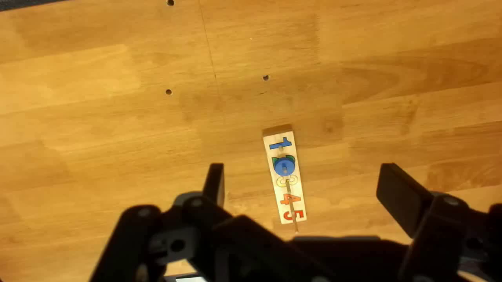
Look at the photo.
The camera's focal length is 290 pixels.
Prompt: gripper aperture needed for the rack? No need to be exact.
Response: 54 mm

Prompt: Find the real distance, not the image one, between the disc seen at column 282, row 167 and the rack seen at column 279, row 192. No need to be exact.
Response: 67 mm

